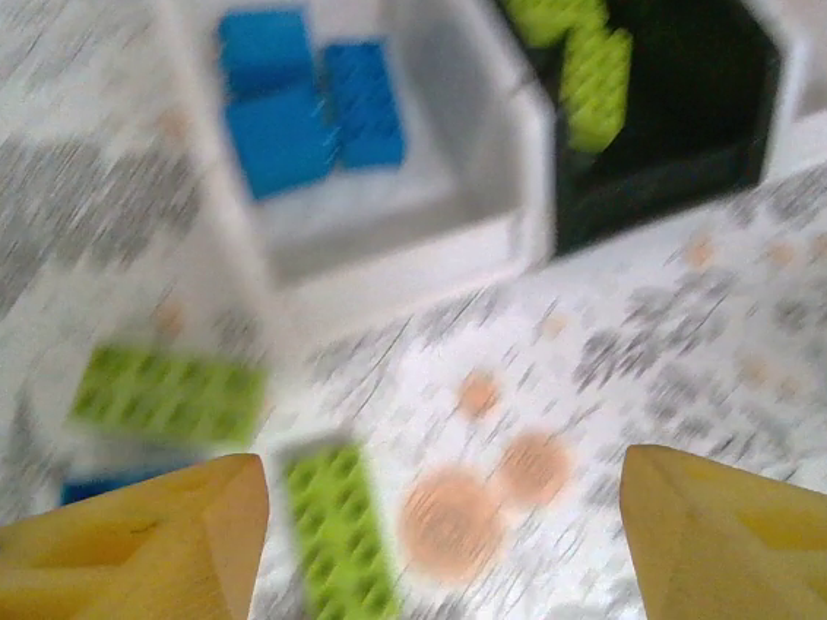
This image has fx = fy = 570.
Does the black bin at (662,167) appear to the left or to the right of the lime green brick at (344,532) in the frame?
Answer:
Right.
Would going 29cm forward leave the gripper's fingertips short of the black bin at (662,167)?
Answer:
No.
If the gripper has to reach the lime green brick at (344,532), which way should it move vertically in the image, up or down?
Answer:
Down.
